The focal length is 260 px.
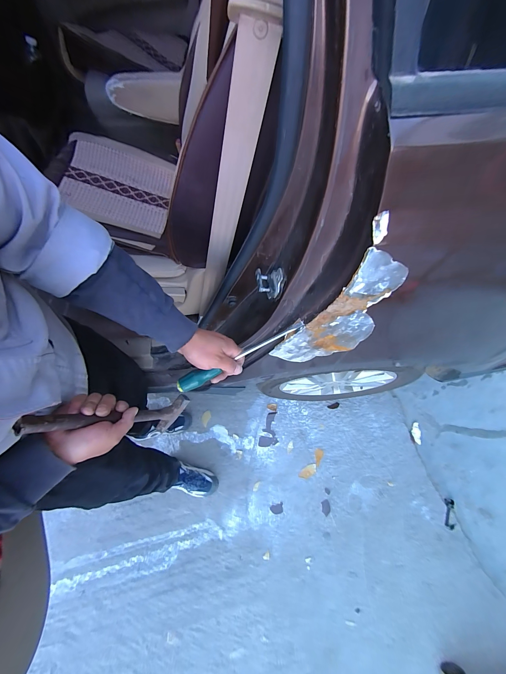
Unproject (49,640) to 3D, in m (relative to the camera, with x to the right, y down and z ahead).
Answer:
(-0.752, 1.122, 0.960)

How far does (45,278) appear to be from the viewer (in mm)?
326

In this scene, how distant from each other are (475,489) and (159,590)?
1433 millimetres

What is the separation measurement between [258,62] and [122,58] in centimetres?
124.9

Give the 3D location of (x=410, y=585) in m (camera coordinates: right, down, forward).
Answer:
(0.643, 1.012, 1.059)

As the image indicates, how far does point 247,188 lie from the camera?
46.9cm

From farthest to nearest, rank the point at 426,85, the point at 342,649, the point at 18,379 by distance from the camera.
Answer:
the point at 342,649
the point at 18,379
the point at 426,85

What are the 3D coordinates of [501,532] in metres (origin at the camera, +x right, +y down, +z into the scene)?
(1.101, 0.869, 1.155)

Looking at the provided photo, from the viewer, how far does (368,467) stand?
1223 mm

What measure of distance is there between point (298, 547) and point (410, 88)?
141.5 centimetres

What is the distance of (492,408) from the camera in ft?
4.422

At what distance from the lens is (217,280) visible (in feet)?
2.161

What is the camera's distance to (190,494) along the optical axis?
3.719 ft

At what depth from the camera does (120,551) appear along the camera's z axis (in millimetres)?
1068

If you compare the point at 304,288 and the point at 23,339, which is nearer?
the point at 23,339

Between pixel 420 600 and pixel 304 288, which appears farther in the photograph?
pixel 420 600

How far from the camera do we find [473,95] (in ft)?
0.720

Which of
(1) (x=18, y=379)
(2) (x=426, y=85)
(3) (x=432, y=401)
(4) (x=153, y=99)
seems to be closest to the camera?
(2) (x=426, y=85)

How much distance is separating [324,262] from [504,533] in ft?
5.256

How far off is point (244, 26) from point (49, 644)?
5.842 ft

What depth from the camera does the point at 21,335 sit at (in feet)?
0.952

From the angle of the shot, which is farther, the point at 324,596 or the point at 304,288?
the point at 324,596

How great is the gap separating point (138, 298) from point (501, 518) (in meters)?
1.744
